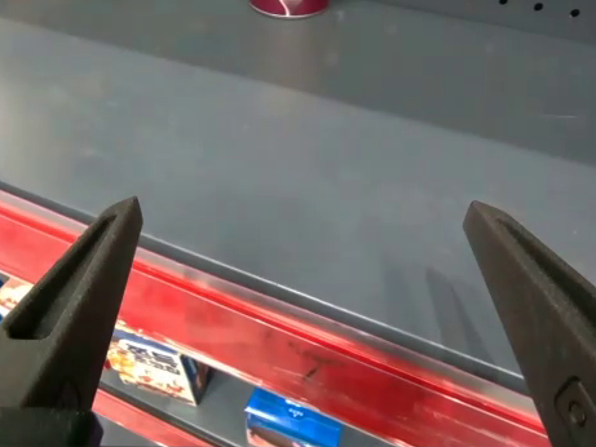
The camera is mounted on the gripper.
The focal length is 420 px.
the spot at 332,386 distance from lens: 163 mm
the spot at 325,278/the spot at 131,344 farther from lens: The spot at 131,344
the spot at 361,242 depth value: 175 mm
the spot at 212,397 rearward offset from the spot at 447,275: 325 mm
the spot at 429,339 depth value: 150 mm
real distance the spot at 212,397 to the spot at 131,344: 141 mm
